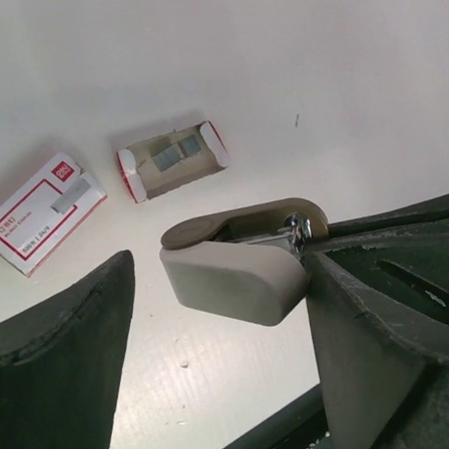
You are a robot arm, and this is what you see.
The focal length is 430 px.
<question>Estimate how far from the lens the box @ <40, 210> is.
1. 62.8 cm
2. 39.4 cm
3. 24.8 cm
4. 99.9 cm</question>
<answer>3</answer>
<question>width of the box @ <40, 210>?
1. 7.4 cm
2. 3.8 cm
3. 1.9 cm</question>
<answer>2</answer>
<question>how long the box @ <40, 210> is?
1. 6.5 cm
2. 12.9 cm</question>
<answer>1</answer>
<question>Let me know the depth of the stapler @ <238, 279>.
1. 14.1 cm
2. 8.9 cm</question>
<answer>1</answer>
